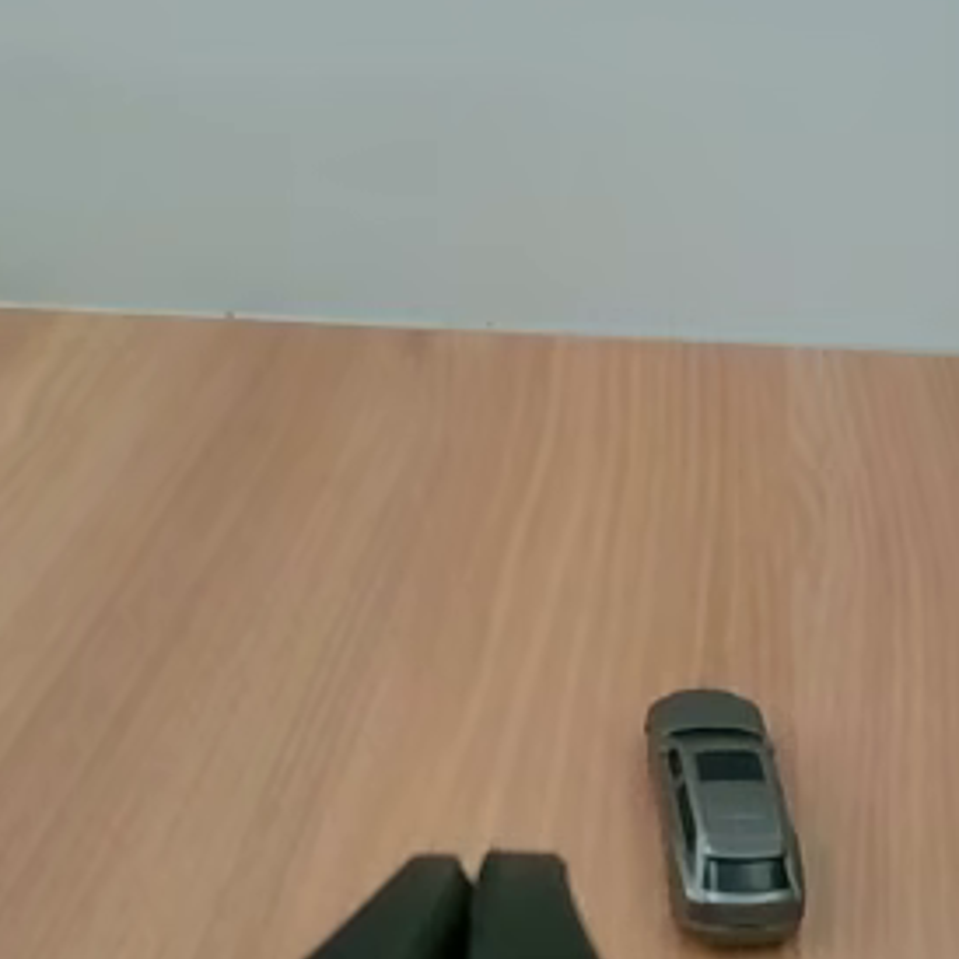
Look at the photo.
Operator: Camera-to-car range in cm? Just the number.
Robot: 26.7
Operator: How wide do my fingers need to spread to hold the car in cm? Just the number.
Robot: 2.5
